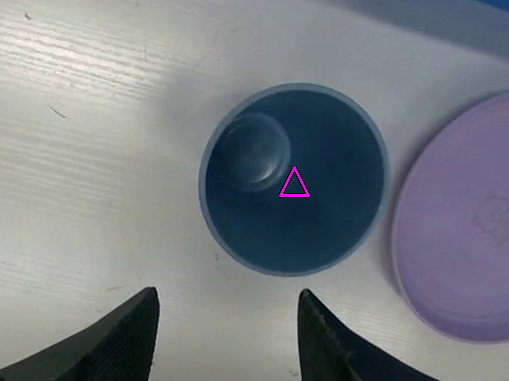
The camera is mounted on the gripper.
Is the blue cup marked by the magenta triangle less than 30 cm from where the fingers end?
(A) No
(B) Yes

B

